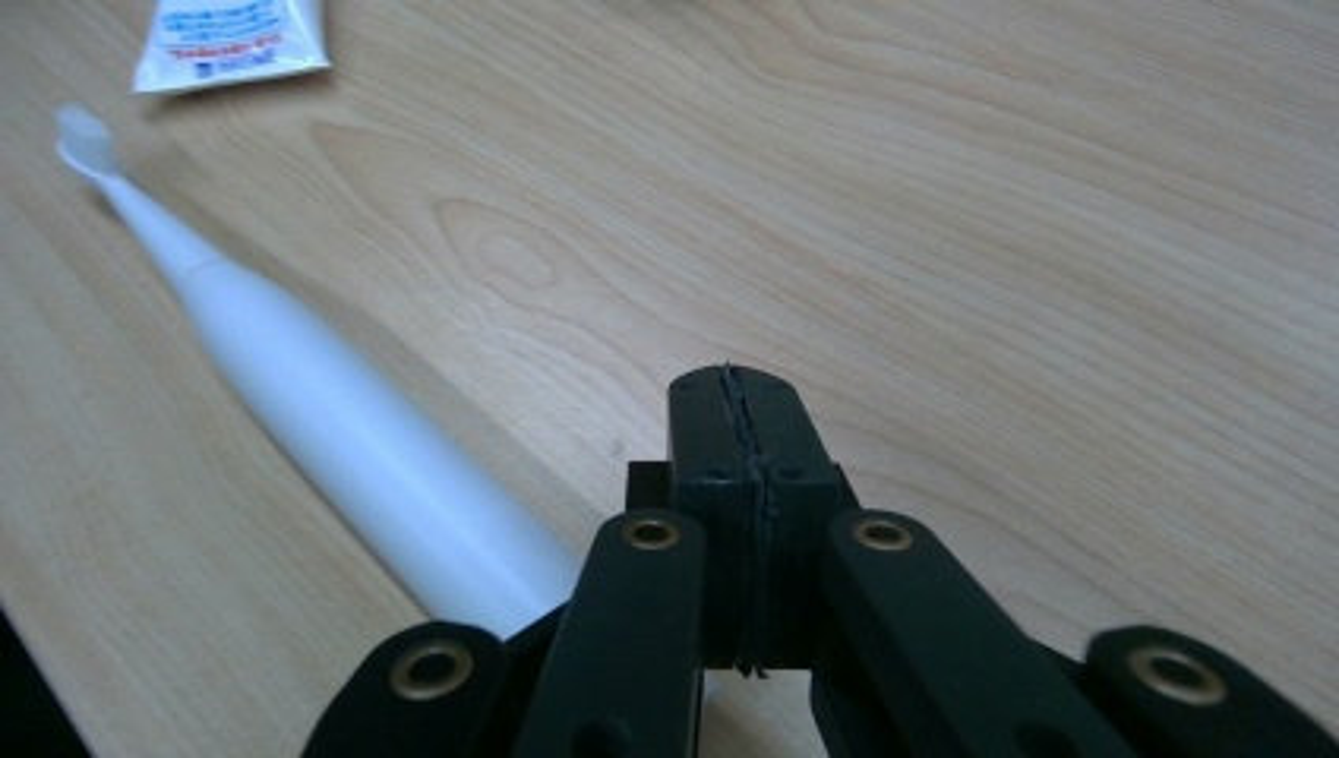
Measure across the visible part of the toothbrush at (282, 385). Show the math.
True size ≈ 2.5 cm
Edges: (255, 415), (333, 332)
Apparent size = √((333 − 255)² + (415 − 332)²) = 114 px
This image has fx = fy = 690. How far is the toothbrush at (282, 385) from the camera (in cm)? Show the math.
Distance from the camera = focal length × true size ÷ apparent size = 690 × 2.5 ÷ 114 = 15.1 cm
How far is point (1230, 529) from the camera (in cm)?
13.3
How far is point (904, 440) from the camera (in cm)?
14.7
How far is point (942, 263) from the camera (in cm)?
16.7
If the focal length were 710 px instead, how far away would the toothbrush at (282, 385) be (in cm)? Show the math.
Distance from the camera = focal length × true size ÷ apparent size = 710 × 2.5 ÷ 114 = 15.6 cm
